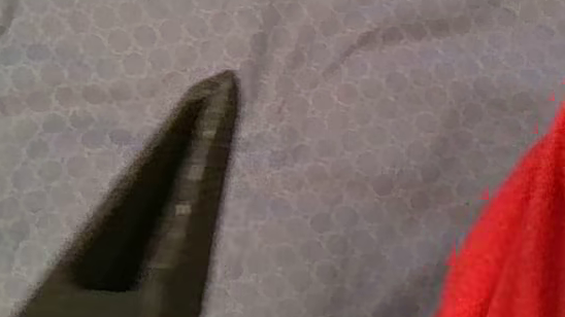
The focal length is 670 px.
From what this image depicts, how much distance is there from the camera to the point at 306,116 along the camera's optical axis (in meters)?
0.199

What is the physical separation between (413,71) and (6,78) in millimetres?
114

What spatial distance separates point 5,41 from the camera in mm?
189

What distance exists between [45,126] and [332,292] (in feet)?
0.305

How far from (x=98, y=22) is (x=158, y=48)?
0.018 m

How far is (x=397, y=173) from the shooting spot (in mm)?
200

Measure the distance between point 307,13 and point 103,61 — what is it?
5.9 cm

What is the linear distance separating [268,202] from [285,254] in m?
0.016

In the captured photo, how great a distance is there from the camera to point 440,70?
0.648 ft

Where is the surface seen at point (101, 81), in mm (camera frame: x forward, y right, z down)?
(193, -50, -22)

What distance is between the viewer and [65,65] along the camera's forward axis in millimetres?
191

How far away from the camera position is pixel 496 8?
0.646 feet

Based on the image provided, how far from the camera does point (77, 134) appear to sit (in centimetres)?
19.2

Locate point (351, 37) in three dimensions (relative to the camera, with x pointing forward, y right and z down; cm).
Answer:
(19.7, 2.1, -3.6)

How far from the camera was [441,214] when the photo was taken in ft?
0.658

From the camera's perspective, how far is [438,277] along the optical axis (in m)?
0.198

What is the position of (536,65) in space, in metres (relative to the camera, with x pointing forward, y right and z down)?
(0.196, 0.078, -0.029)

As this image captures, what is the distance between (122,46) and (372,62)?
0.072 meters
